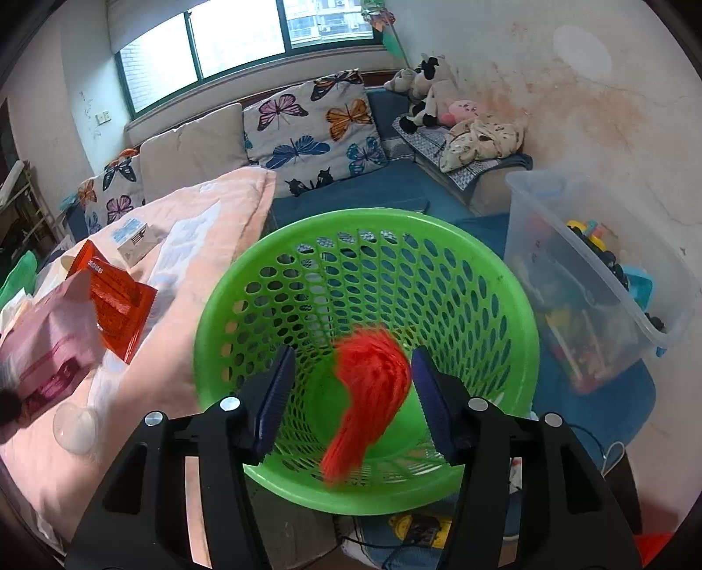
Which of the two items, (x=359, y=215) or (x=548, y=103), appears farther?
(x=548, y=103)

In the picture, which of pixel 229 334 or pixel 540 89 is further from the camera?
pixel 540 89

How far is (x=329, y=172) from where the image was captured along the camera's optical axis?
105.4cm

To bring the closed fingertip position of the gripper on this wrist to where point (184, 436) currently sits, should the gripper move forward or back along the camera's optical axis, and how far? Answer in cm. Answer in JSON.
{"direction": "back", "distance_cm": 6.9}

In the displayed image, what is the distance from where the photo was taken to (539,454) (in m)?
0.050

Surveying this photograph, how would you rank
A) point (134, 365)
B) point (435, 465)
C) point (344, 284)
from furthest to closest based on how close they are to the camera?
point (344, 284) → point (134, 365) → point (435, 465)

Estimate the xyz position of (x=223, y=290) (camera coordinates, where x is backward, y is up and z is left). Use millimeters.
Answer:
(-218, -7, 114)

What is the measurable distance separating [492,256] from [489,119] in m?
0.831

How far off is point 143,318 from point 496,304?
34.0 cm

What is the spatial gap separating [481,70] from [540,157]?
0.428 m

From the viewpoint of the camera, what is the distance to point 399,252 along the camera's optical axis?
0.294m

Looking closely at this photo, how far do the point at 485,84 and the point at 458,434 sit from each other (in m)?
1.125

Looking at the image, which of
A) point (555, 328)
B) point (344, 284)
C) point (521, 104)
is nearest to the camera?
point (344, 284)

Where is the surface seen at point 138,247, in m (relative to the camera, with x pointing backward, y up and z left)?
(-0.312, 0.053, 0.325)

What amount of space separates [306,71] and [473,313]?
6.268ft

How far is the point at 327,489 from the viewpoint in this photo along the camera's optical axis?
0.394ft

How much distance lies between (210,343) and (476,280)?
0.240m

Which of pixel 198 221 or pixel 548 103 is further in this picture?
pixel 548 103

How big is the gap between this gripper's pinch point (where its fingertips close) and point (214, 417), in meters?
0.077

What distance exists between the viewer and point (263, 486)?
12.0 cm

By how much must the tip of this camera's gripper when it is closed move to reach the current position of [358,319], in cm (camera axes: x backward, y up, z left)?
(-25.1, -1.5, -0.6)

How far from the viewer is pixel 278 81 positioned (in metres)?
1.408

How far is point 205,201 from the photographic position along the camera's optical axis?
413 mm

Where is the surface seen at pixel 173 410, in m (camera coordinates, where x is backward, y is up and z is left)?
(-0.157, -0.097, 0.138)

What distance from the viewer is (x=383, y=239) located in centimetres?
28.7

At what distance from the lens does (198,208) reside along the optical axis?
403 mm

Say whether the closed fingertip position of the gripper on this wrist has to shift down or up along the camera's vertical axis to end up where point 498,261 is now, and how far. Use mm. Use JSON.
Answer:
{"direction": "up", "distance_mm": 56}
